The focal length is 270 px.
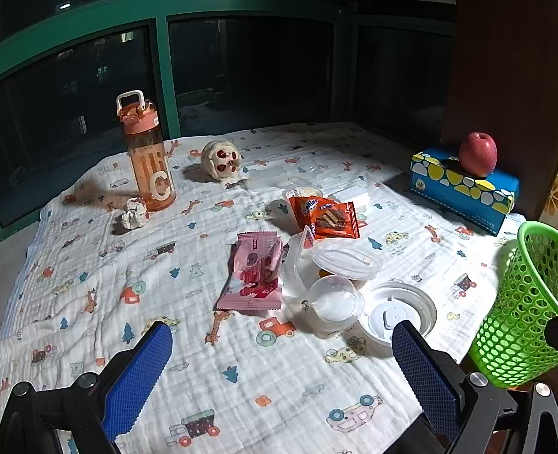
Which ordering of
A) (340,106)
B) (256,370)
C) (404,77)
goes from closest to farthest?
1. (256,370)
2. (404,77)
3. (340,106)

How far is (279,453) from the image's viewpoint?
17.2cm

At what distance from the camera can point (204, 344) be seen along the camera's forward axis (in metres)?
0.270

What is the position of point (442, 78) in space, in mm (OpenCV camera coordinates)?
(468, -439, 598)

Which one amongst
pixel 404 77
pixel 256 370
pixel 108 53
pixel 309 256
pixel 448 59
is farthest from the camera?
pixel 404 77

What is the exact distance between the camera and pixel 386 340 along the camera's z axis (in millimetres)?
257

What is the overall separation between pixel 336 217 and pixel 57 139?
2.290 feet

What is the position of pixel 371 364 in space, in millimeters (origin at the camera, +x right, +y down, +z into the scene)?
(94, 138, 239)

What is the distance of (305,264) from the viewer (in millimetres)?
368

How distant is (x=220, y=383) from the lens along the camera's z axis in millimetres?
233

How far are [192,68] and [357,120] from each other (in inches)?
24.56

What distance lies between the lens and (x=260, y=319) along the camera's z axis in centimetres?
29.8

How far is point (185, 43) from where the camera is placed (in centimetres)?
56.6

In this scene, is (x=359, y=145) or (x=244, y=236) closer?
(x=244, y=236)

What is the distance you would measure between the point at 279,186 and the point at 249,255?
0.747 feet

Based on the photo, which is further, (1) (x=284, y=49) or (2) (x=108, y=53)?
(1) (x=284, y=49)

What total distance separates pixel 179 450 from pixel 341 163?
2.124 ft

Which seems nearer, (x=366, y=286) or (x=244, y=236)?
(x=366, y=286)

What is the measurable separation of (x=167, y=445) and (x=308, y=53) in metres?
1.007

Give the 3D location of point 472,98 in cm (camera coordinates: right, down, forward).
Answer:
(43.8, -30.3, 45.3)

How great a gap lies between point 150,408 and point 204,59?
76.5cm

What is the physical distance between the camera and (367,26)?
0.726 m

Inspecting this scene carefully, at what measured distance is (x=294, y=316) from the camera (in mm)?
299
